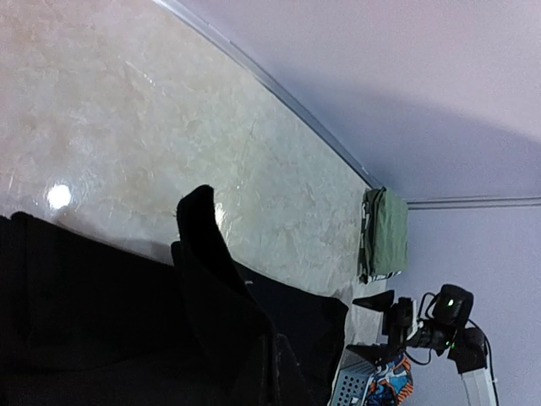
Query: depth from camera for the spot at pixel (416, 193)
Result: 83 cm
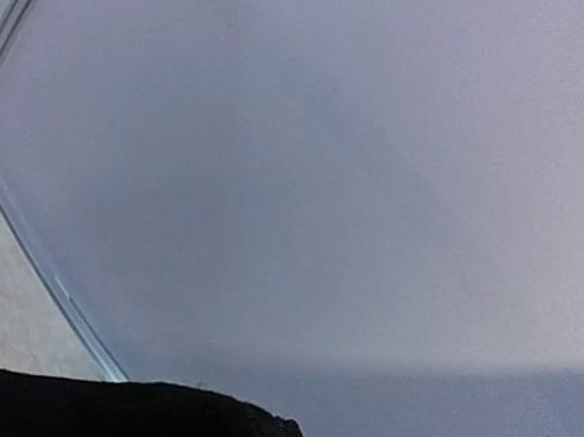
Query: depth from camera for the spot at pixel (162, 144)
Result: 56 cm
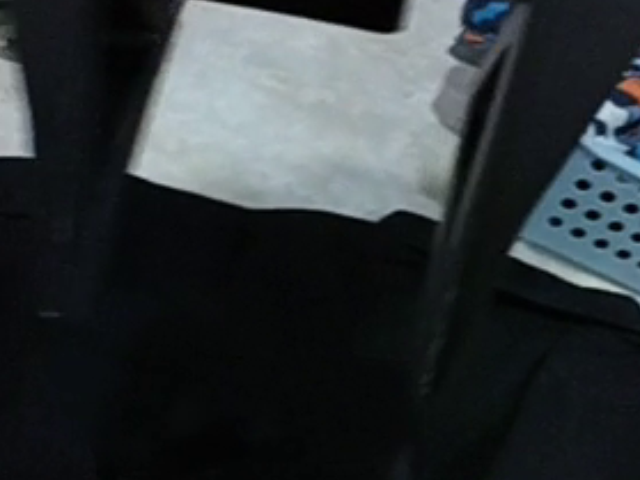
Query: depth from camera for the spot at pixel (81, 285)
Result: 14 cm
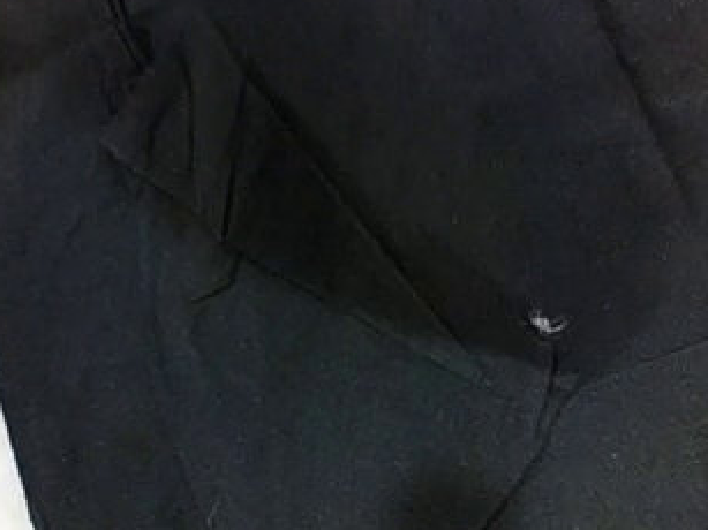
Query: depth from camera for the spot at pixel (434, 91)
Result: 27 cm
